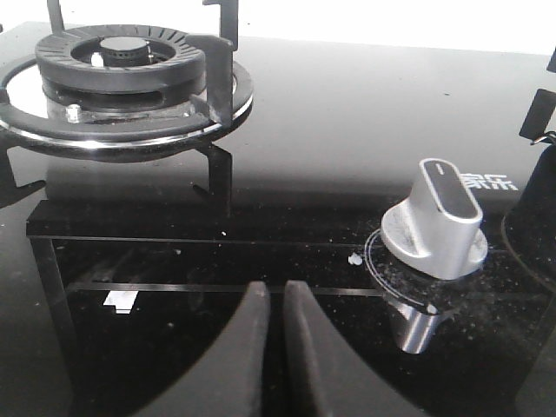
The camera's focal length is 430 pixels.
> Which object has the greater depth, the silver knob at (436, 218) or the surface at (108, 400)? Return JSON.
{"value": "silver knob at (436, 218)"}
> how far away is the surface at (331, 36) from the camera in this shot
I need it in millimetres. Return JSON.
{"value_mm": 571}
> Does the surface at (433, 254) fall at a range of less than 400mm from the camera? Return JSON.
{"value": true}
> Checking: how far is the surface at (81, 94) from my camera right now (millimetres)? Return JSON.
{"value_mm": 284}
> The surface at (448, 174) vs the surface at (142, 16): is the first one nearer the camera? Return JSON.
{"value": true}
> Looking at this photo, what's the depth of the surface at (437, 206) (millimetres)? Return JSON.
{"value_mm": 158}
